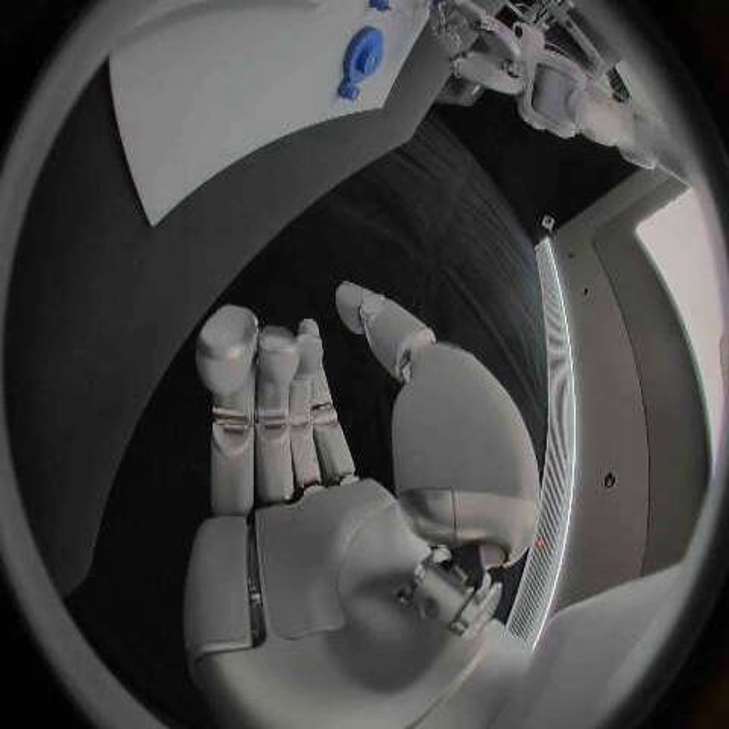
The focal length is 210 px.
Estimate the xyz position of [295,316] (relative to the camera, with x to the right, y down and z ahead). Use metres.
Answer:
(-0.182, -0.108, 0.562)

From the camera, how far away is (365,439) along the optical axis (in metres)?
0.567

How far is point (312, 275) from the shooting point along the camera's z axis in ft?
2.016

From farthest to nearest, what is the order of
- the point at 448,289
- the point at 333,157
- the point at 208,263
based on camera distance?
the point at 448,289
the point at 333,157
the point at 208,263

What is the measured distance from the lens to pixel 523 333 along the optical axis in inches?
46.43

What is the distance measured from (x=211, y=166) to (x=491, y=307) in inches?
50.65

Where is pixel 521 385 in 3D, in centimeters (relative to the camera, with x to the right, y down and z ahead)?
(101.3, 10.7, 103.0)

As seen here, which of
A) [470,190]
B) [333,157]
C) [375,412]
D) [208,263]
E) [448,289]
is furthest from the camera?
[470,190]

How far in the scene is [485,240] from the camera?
1.209m

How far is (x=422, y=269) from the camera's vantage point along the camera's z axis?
833 mm

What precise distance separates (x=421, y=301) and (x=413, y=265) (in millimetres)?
142

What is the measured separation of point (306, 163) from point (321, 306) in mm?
388

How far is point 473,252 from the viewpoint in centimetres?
107.5

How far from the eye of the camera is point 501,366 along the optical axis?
0.957 metres

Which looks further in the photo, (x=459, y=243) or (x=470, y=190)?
(x=470, y=190)

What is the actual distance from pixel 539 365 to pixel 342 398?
162.4 cm

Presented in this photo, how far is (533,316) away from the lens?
1.361 meters

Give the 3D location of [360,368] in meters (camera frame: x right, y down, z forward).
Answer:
(0.005, 0.011, 0.611)

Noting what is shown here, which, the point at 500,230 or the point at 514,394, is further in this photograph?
the point at 500,230

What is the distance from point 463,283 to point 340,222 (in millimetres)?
668

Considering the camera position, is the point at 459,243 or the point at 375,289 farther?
the point at 459,243

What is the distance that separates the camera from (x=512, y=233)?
1589 millimetres

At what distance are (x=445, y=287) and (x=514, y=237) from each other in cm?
156.8
